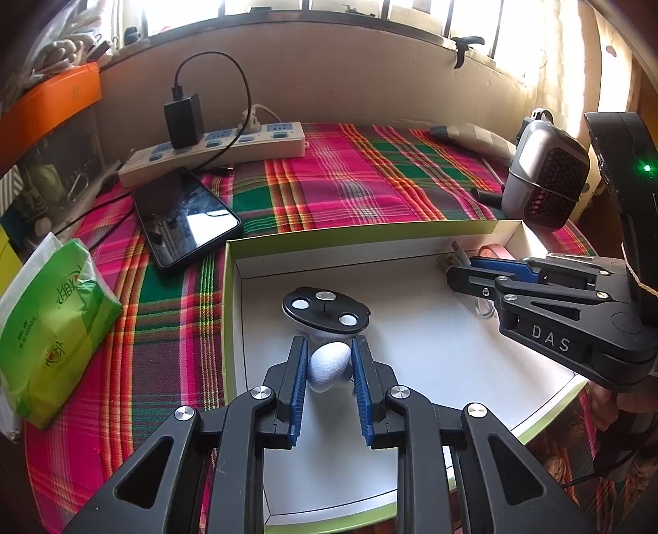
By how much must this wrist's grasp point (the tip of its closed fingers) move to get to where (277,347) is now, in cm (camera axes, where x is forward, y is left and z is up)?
(0.5, 2.8, -0.3)

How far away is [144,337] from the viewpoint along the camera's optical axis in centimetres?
13.0

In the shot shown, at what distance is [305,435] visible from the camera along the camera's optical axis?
0.352ft

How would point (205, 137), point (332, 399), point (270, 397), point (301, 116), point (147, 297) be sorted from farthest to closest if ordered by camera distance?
point (301, 116), point (205, 137), point (147, 297), point (332, 399), point (270, 397)

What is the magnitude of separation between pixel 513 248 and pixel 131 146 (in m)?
0.59

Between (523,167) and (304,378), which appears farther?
(523,167)

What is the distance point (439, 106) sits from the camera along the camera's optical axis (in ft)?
1.33

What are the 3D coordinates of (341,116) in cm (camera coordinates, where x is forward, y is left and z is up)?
(40.2, -2.3, 30.5)

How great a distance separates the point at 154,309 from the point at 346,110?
44.6cm

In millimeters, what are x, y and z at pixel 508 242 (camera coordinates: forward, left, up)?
(198, -173, 35)

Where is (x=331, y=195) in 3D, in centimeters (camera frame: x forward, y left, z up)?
(23.0, -0.3, 7.9)

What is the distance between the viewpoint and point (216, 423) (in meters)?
0.06

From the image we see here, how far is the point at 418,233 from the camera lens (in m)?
0.16

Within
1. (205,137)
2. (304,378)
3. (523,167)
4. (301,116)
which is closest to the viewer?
(304,378)

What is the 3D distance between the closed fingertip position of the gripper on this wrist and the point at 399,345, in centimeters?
4.3

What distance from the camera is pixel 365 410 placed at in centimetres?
7.2

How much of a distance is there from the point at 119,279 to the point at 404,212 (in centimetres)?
25.8

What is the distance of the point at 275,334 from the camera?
0.459 ft

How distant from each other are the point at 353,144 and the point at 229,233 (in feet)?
0.79

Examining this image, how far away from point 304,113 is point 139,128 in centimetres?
30.7

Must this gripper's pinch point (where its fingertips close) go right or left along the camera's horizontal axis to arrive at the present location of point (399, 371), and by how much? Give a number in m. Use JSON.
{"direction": "right", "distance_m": 0.040}

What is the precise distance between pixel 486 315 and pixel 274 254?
152 mm

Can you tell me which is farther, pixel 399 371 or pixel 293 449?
pixel 399 371

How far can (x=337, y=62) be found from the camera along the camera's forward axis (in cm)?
31.8

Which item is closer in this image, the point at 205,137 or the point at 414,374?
the point at 414,374

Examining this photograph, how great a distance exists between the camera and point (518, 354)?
13.9 cm

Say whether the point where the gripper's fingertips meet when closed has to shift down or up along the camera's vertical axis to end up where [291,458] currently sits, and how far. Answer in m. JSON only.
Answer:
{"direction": "down", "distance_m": 0.051}
